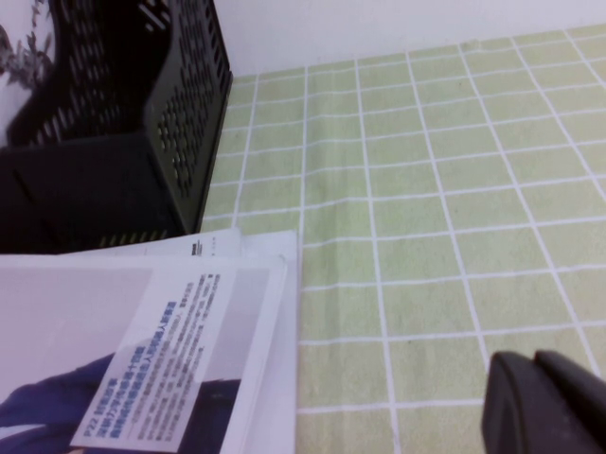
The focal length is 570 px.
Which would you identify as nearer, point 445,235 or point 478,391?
point 478,391

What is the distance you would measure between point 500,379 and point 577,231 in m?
0.264

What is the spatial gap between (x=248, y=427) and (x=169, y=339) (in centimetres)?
5.4

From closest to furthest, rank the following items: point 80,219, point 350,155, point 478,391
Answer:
point 478,391 < point 80,219 < point 350,155

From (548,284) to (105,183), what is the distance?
249 mm

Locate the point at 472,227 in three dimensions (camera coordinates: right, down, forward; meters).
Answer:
(0.107, -0.004, 0.349)

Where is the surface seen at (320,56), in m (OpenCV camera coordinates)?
(0.023, -0.167, 0.538)

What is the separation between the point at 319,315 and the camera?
12.37 inches

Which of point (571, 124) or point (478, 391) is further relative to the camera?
point (571, 124)

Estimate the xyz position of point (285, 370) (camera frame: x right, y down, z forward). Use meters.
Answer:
(-0.005, 0.066, 0.277)

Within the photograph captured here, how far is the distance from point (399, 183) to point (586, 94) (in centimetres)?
17.3

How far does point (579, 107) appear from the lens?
1.398 ft

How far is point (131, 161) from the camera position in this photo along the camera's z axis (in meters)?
0.313

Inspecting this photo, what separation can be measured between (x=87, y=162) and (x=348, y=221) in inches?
6.32

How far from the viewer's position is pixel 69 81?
431 millimetres

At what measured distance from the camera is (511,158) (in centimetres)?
39.3

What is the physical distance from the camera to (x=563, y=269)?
1.036ft

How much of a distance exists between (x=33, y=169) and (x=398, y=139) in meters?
0.250

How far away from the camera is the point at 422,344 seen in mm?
292

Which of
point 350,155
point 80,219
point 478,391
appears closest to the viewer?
point 478,391

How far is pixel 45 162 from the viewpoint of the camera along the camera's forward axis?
0.312 m

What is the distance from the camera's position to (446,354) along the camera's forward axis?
0.286m
